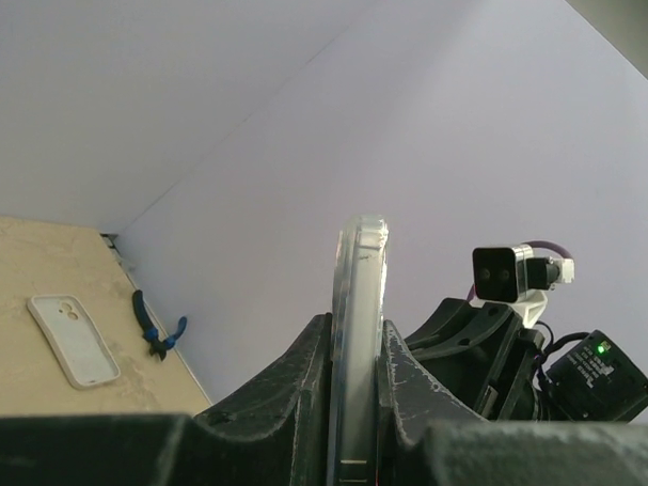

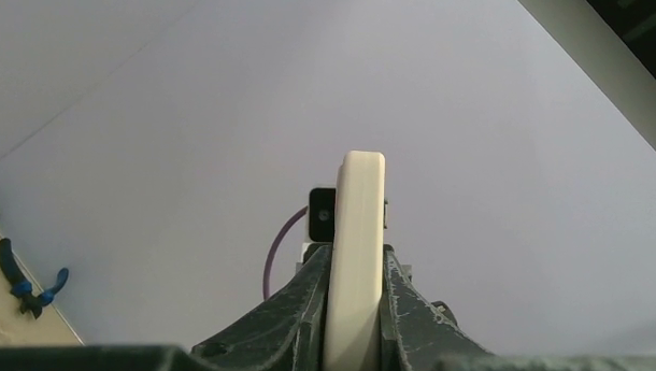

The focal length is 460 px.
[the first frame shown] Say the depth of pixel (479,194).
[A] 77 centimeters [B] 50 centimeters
[A] 77 centimeters
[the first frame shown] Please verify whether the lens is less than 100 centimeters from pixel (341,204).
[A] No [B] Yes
[B] Yes
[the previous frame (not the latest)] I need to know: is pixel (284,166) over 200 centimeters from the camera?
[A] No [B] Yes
[A] No
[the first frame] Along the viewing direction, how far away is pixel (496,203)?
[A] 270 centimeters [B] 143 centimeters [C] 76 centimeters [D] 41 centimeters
[C] 76 centimeters
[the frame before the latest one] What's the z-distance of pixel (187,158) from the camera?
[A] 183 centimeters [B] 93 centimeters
[B] 93 centimeters
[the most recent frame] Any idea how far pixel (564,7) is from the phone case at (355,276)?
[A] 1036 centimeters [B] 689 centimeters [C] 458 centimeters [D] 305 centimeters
[D] 305 centimeters
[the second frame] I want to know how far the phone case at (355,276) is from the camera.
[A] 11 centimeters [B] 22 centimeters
[A] 11 centimeters
